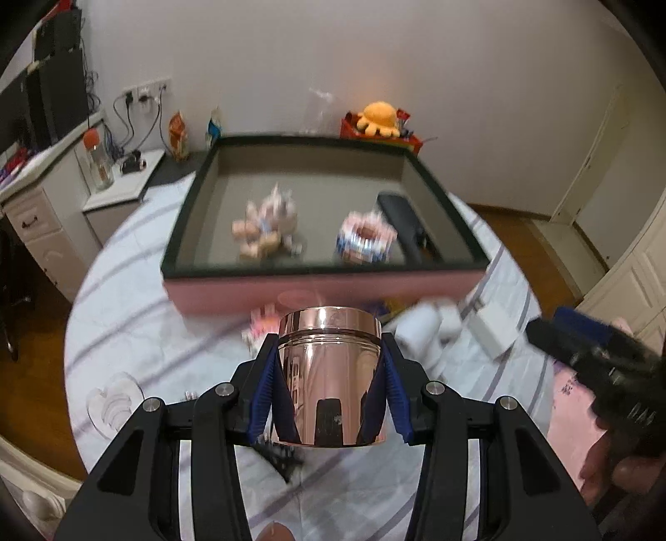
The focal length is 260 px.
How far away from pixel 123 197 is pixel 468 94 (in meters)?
1.696

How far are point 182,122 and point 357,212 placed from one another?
39.63 inches

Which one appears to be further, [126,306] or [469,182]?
[469,182]

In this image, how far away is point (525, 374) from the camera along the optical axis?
19.5 centimetres

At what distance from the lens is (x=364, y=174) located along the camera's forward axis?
36.4 cm

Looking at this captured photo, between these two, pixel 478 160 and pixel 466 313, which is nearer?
pixel 466 313

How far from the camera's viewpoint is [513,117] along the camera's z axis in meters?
1.104

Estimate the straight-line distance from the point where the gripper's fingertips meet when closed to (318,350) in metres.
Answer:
0.044

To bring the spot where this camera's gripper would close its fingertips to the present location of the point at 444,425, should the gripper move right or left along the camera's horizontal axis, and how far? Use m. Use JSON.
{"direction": "right", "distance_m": 0.033}

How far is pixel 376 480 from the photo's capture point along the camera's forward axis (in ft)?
0.443

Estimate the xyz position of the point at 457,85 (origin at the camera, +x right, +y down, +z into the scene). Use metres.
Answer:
(0.681, -0.988, 0.937)

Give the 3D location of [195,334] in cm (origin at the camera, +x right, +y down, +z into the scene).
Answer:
(-10.8, 4.9, 18.6)

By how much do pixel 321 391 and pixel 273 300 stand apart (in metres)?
0.121

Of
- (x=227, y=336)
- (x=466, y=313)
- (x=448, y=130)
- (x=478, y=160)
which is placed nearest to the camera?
(x=227, y=336)

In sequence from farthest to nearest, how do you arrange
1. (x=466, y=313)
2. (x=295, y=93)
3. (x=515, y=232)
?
(x=515, y=232) → (x=295, y=93) → (x=466, y=313)

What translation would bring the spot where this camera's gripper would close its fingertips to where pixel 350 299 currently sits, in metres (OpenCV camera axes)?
(0.019, -0.015, 0.076)

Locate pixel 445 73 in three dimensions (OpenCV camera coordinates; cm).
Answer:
(58.9, -100.0, 88.6)

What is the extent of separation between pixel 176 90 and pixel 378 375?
1223 mm

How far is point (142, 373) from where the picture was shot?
153mm

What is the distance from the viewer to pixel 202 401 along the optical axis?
0.220 ft

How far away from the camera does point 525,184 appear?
1.617m

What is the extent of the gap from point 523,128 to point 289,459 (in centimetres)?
206.7

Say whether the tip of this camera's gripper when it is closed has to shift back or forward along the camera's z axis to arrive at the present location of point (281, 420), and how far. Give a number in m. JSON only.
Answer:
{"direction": "back", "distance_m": 0.047}

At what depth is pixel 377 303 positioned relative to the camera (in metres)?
0.216

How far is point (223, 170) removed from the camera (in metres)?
0.319

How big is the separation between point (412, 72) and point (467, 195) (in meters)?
1.034

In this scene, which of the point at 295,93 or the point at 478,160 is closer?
the point at 295,93
